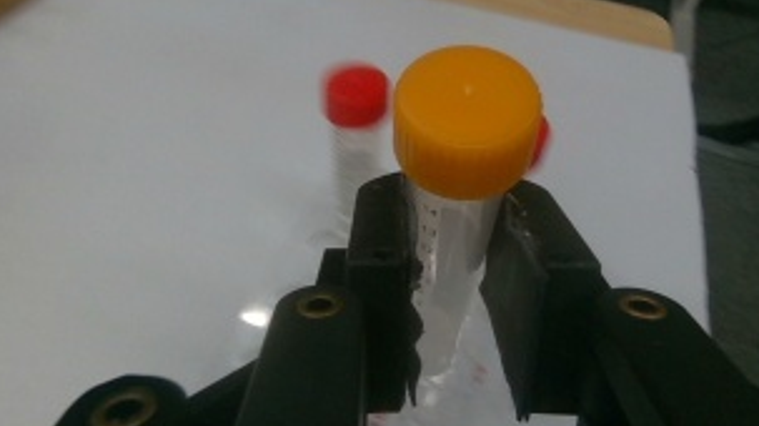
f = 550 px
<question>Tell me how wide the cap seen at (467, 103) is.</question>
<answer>1.6 centimeters.</answer>
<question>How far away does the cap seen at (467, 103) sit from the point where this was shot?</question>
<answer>6.1 centimeters.</answer>
